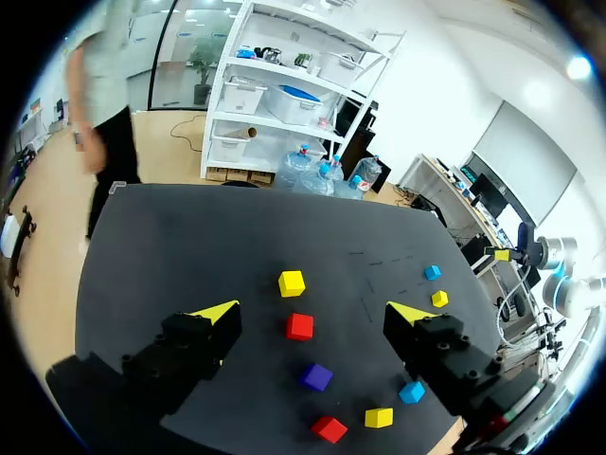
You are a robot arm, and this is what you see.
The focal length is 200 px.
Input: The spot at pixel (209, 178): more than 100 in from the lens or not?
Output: no
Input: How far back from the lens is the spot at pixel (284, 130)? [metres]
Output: 1.673
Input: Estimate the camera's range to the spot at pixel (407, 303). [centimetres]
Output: 38.5
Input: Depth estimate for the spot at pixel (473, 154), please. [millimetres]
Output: 2468
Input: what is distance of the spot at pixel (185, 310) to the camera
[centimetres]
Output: 21.6
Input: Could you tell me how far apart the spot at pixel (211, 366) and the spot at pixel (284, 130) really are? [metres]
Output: 1.907
